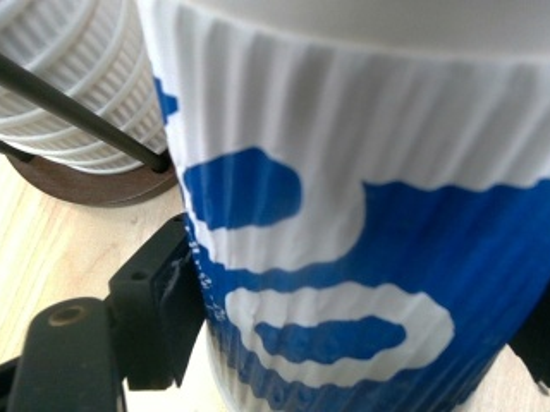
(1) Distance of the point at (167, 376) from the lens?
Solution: The camera is 7.4 cm from the point at (167, 376).
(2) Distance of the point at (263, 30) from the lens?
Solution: The camera is 3.7 cm from the point at (263, 30).
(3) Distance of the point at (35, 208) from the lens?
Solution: The camera is 19.1 cm from the point at (35, 208).
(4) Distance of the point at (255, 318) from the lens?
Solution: The camera is 6.3 cm from the point at (255, 318).
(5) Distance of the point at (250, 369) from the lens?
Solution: The camera is 7.3 cm from the point at (250, 369).
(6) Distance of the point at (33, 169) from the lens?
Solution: The camera is 18.4 cm from the point at (33, 169).
